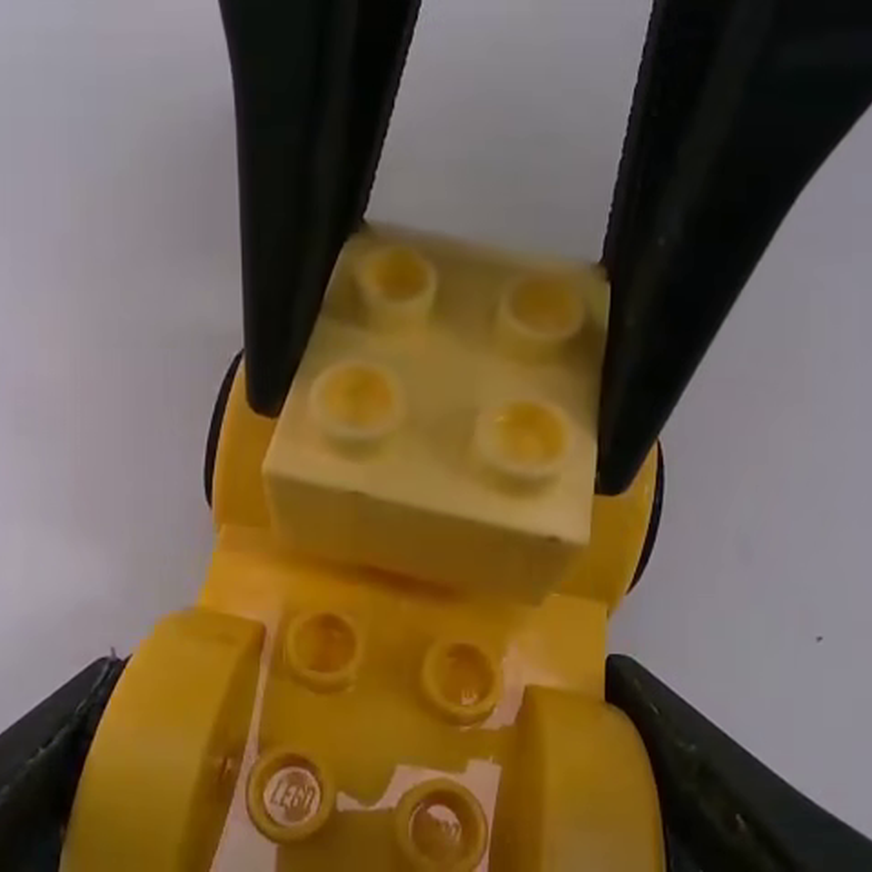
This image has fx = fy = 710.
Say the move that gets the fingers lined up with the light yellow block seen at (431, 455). Right: 0.8 cm / up: 4.0 cm
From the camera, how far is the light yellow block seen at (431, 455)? 7.2 cm
